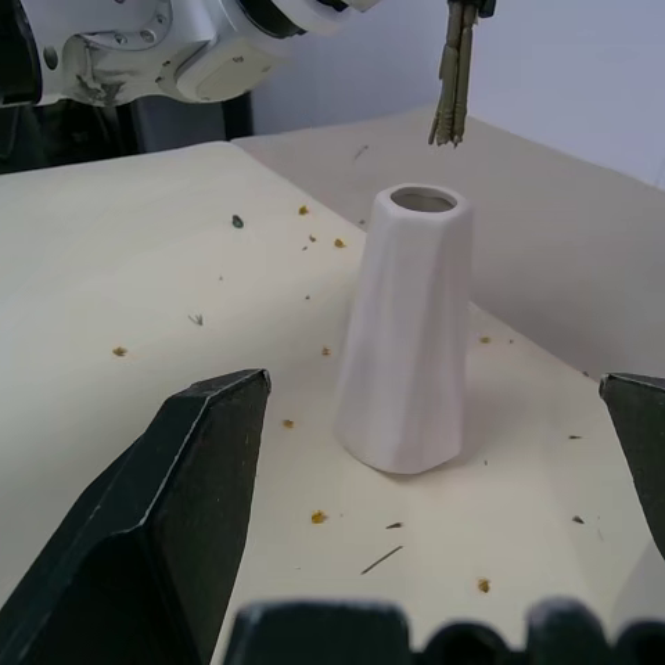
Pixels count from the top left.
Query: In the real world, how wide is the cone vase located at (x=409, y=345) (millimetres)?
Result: Best guess: 60 mm.
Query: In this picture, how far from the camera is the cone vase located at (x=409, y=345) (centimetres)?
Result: 25.9 cm or so.
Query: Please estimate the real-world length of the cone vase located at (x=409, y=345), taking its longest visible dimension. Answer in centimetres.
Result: 14.8 cm or so.
